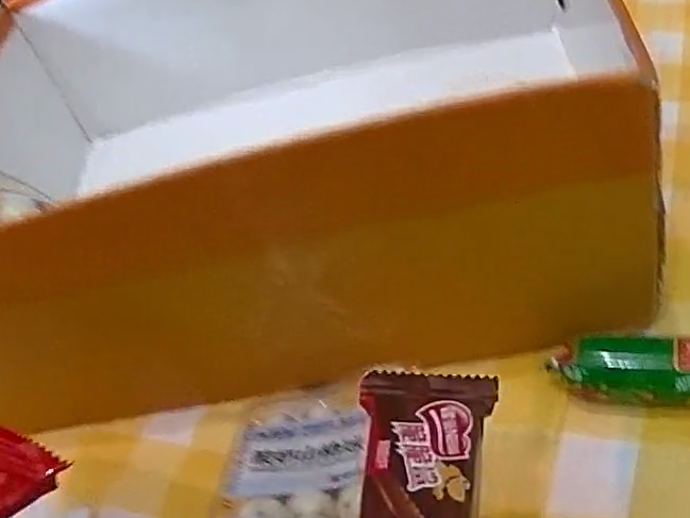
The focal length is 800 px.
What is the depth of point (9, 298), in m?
0.256
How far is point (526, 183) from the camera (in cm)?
22.9
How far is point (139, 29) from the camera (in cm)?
39.3
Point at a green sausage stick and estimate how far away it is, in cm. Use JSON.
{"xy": [634, 369], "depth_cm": 26.1}
